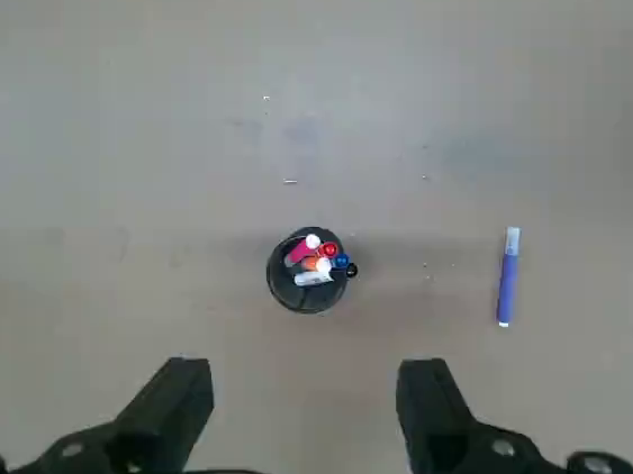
Which is farther away in this picture, the spot at column 278, row 461 or the pen holder at column 308, row 270?
Answer: the spot at column 278, row 461
Say the depth of the spot at column 193, row 0.
Answer: about 21.0 in
please estimate depth for the spot at column 84, row 138
Answer: about 22.4 in
Based on this photo, what's the distance between the spot at column 193, row 0 and the pen holder at column 308, row 270?
Answer: about 14.3 in
I'd like the distance from the camera to the spot at column 341, row 200.
Answer: about 22.1 in
Tell me the distance between the camera and the spot at column 369, row 284.
Answer: about 22.7 in
Kindly provide the distance between the spot at column 341, row 200 and the spot at column 278, row 461.
Answer: about 15.0 in
The spot at column 462, row 2: less than 10 in from camera? (Y/N)
Answer: N
